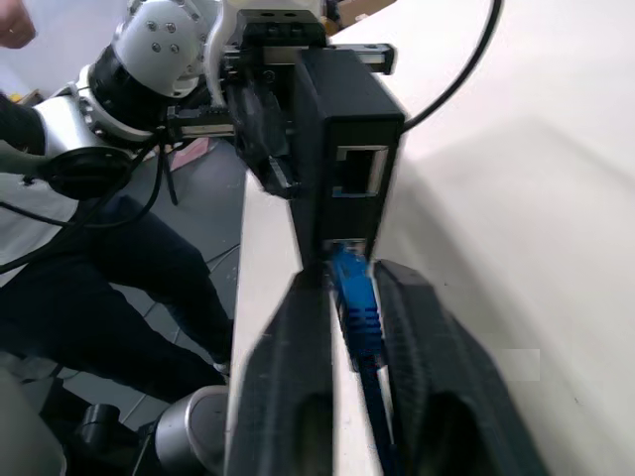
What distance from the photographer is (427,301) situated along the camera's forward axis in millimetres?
74

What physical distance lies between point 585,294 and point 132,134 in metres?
0.287

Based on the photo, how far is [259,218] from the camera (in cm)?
32.4

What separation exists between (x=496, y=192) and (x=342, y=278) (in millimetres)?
185

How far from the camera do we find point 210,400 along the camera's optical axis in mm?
362

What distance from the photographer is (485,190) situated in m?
0.243

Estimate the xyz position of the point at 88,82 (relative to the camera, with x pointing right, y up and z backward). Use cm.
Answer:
(-15.2, 10.5, -26.3)

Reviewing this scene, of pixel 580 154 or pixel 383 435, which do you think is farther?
pixel 580 154

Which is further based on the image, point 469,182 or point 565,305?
point 469,182

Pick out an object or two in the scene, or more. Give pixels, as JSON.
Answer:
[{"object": "cable", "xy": [354, 297]}]

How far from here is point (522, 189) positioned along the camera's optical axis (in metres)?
0.232

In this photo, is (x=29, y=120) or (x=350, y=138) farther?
(x=29, y=120)

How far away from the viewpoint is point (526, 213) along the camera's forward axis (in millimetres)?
219

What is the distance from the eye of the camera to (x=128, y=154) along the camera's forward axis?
11.44 inches

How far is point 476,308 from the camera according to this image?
19.5 cm

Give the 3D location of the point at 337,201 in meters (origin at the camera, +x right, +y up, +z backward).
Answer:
(0.007, 0.010, -0.106)

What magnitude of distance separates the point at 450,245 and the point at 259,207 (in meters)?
0.167

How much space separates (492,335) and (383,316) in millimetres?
132
